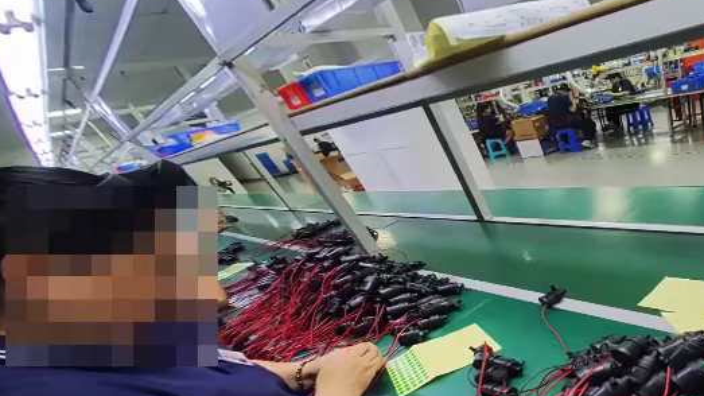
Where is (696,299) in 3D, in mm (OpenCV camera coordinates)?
(512, 193, 513)

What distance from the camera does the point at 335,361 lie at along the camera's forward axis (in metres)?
0.679

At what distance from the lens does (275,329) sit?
1159 millimetres

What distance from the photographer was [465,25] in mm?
573

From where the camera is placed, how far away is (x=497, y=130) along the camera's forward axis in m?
7.060

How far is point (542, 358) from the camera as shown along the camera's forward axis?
603 mm

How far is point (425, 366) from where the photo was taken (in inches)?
27.94

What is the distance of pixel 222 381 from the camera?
0.665m

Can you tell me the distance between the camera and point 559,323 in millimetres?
654

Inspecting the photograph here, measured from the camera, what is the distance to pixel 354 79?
1.060 metres
